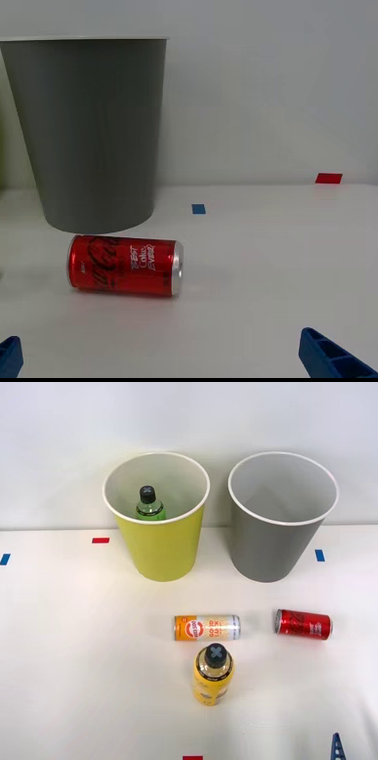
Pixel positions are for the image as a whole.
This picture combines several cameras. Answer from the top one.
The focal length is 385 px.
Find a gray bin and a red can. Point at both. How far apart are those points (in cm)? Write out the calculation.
Gray bin: pixel (89, 129), depth ~ 43.2 cm
Red can: pixel (125, 265), depth ~ 35.1 cm
Gap in the image plane ~ 15.5 cm
Depth gap = 43.2 - 35.1 = 8.1 cm
Distance = sqrt(gap in the image plane**2 + depth gap**2) = sqrt(15.5**2 + 8.1**2) = 17.5 cm
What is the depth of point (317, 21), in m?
0.555
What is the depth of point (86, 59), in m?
0.391
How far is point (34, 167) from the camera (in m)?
0.488
